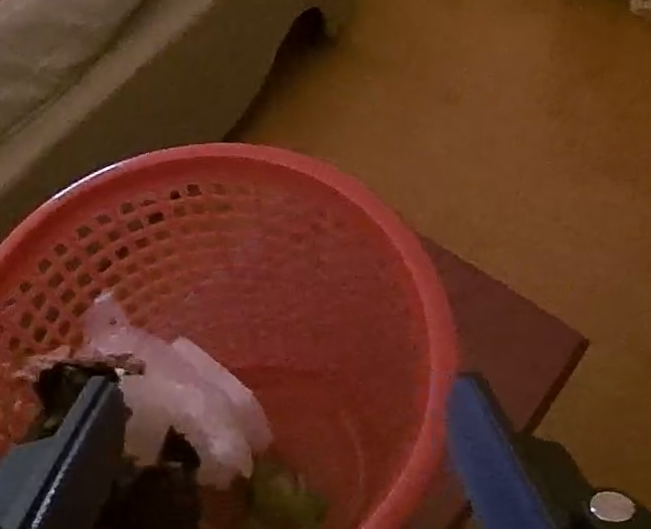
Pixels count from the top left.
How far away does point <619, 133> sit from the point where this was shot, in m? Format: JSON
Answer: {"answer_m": 0.98}
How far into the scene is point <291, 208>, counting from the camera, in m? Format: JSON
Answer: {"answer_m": 0.27}
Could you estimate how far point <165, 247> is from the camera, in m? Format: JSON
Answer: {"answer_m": 0.29}
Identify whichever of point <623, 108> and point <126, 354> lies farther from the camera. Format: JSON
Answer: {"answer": "point <623, 108>"}
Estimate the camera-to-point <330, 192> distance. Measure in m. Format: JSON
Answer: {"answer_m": 0.25}
